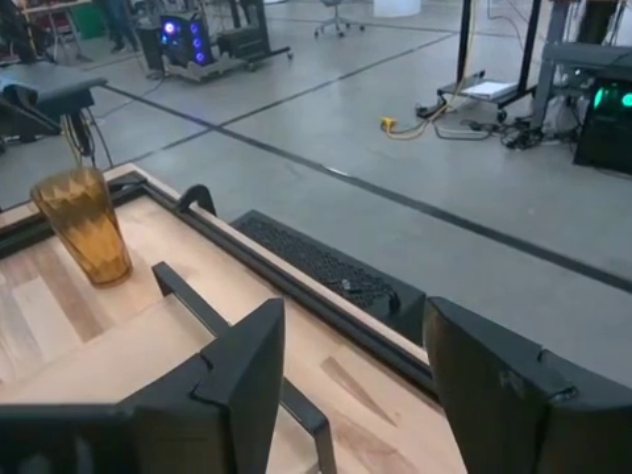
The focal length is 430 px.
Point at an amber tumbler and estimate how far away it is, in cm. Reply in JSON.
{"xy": [70, 196], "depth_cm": 54.0}
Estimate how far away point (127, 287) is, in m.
0.617
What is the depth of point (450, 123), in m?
3.085
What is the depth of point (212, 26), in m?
4.697
